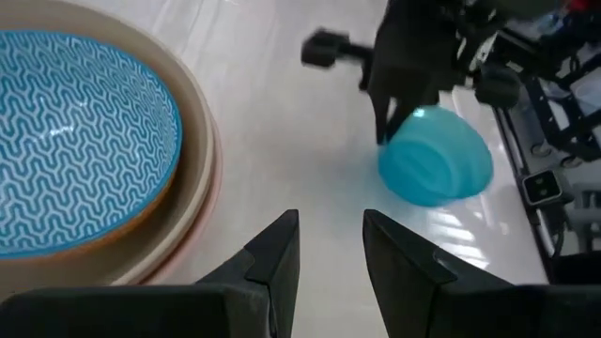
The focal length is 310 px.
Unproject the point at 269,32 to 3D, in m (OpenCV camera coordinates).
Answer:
(-0.044, -0.182, 0.396)

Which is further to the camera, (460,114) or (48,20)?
(460,114)

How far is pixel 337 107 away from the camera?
0.366 m

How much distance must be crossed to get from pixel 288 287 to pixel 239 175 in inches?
7.36

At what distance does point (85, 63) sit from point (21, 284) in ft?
0.411

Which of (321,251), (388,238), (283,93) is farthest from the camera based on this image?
(283,93)

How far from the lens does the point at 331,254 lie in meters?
0.251

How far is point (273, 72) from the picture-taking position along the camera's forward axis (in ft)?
1.156

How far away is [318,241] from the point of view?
25.4 centimetres

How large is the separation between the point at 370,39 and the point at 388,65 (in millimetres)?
320

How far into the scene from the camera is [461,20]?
20.2 centimetres

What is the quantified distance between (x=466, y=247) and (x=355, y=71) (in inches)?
10.37

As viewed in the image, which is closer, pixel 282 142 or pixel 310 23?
pixel 282 142

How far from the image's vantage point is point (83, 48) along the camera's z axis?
0.572ft

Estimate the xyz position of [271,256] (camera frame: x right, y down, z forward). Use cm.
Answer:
(-0.7, 2.0, 7.1)

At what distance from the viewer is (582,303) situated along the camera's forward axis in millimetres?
35

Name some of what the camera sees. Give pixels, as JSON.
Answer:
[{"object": "light blue patterned bowl", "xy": [74, 141]}]

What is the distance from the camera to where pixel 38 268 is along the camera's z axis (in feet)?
0.525
